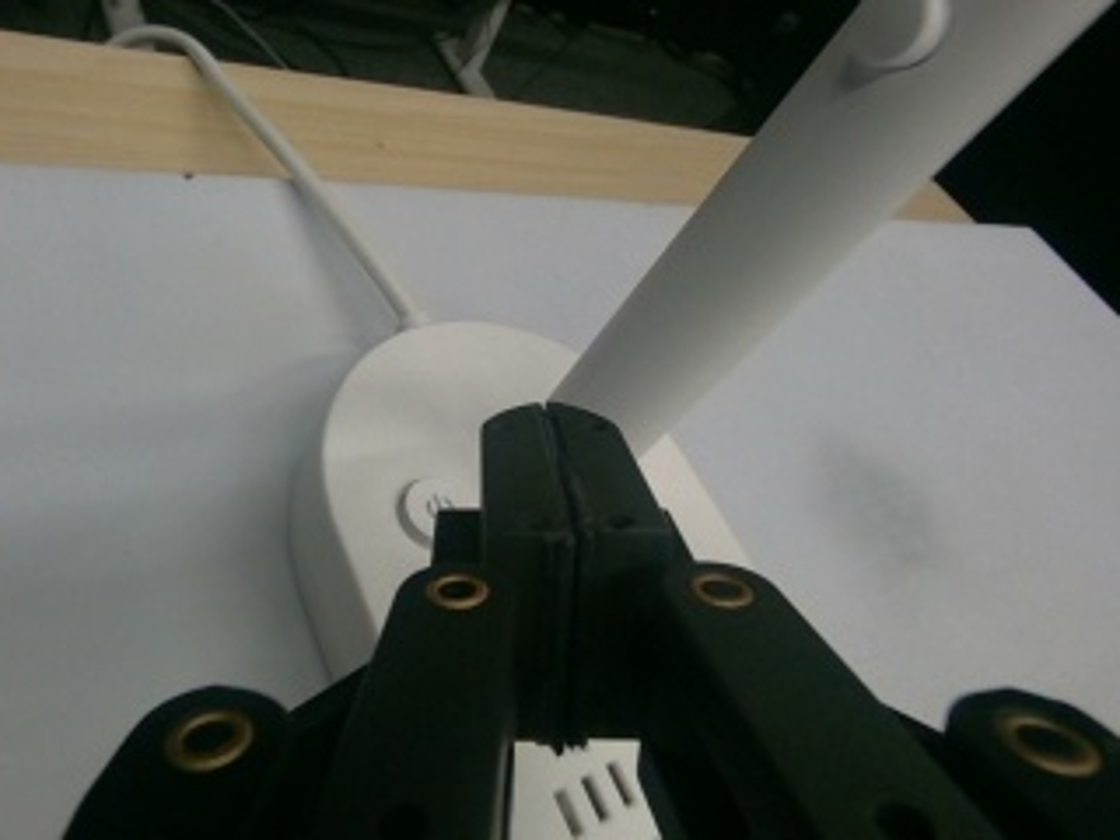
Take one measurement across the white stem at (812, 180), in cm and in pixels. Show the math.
Physical size ≈ 2.0 cm
Endpoints: (764, 130), (866, 236)
Size in pixels = √((866 − 764)² + (236 − 130)²) = 147 px
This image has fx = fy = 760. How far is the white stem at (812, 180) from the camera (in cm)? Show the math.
Depth = focal length × physical size / size in pixels = 760 × 2.0 / 147 = 10.3 cm
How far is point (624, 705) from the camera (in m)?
0.079
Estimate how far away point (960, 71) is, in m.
0.087
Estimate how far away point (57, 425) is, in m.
0.166
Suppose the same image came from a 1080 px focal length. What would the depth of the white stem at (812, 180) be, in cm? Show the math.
Depth = focal length × physical size / size in pixels = 1080 × 2.0 / 147 = 14.7 cm
